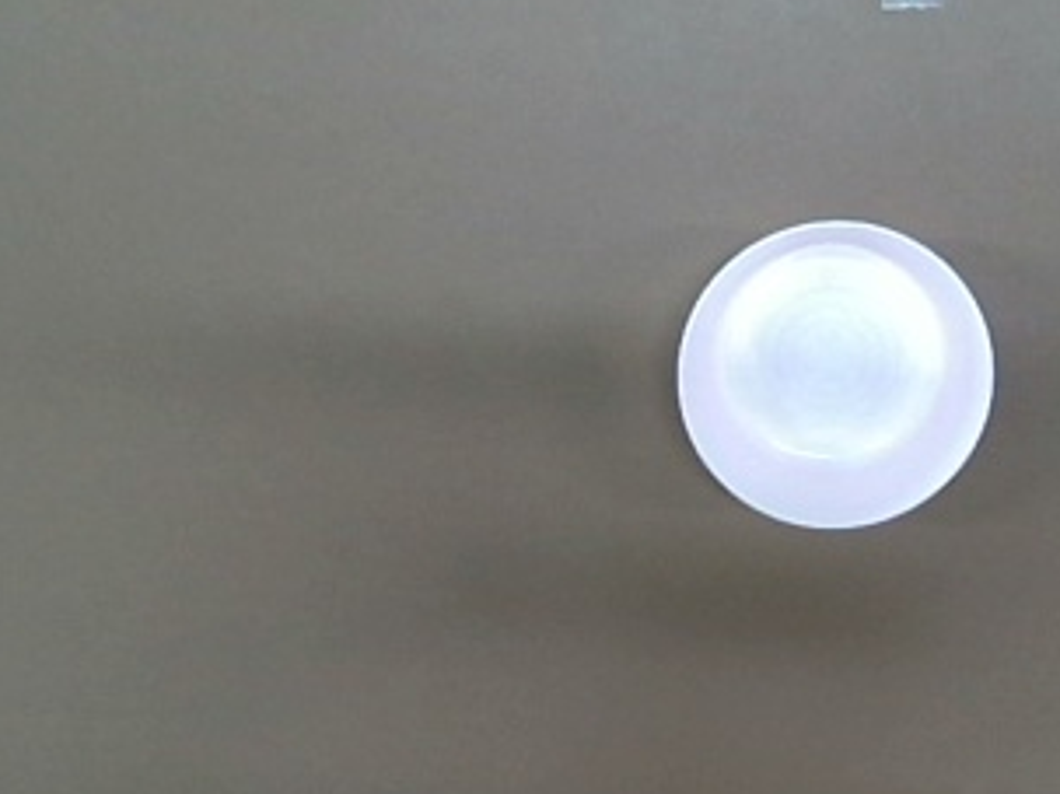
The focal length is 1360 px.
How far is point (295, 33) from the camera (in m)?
0.53
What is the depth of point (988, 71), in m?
0.53
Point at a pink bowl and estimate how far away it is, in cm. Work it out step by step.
Pixel: (837, 372)
Endpoints: (676, 376), (995, 376)
Size in pixels = 995 − 676 = 319 px
True size ≈ 12.7 cm
Distance from the camera = focal length × true size ÷ size in pixels = 1360 × 12.7 ÷ 319 = 54.1 cm
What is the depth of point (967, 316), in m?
0.54
